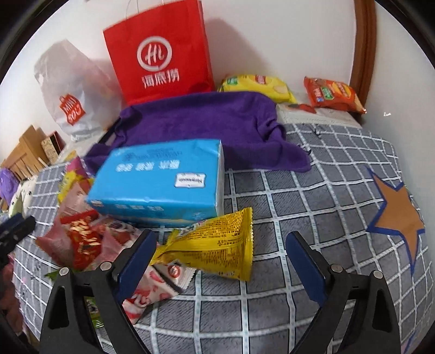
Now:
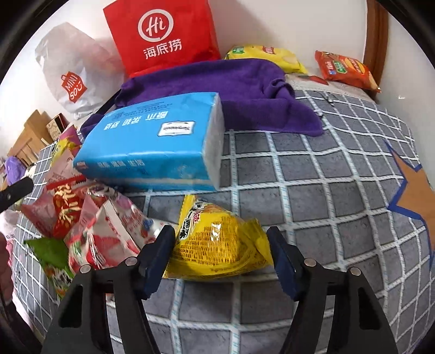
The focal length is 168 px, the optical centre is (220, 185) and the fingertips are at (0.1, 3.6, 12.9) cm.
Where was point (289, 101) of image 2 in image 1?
[281, 144]
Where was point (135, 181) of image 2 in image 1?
[149, 219]
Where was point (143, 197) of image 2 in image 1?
[157, 232]
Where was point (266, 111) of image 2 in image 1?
[261, 153]
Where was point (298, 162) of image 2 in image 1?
[288, 199]
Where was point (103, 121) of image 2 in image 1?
[113, 160]
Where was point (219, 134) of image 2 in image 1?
[222, 178]
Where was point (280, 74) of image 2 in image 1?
[273, 110]
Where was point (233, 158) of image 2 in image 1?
[234, 198]
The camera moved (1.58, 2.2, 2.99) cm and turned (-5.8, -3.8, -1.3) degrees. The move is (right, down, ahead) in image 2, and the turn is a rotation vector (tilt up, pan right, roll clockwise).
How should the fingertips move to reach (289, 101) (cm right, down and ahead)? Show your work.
In image 1: (281, 144)
Lens distortion: too large to triangulate
Depth: about 15.5 cm
Right of the camera: about 7.5 cm
Down from the camera: about -9.1 cm
Offset = (right, down, depth) - fingertips = (7.5, -9.1, 15.5) - (0.1, 3.6, 12.9) = (7.4, -12.7, 2.6) cm
Between the fingers? no
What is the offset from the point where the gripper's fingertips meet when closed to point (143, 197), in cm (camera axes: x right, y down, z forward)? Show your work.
In image 1: (157, 232)
Lens distortion: small
With the camera's turn undone = (157, 232) rotated by (5.8, 3.8, 1.3) degrees = (170, 212)
Disparity in x = 170 - 143 = 27 px
Pixels from centre = 170 - 220 = -50 px
Depth = (focal length * move right - pixels from centre * move ahead) / disparity = (168 * 1.58 - (-50) * 2.99) / 27 = (265.44 - (-149.5)) / 27 = 414.94 / 27 = 15.4 cm
Right of the camera: about -7.6 cm
Down from the camera: about 1.2 cm
Offset = (right, down, depth) - fingertips = (-7.6, 1.2, 15.4) - (0.1, 3.6, 12.9) = (-7.7, -2.4, 2.5) cm
Between the fingers? no
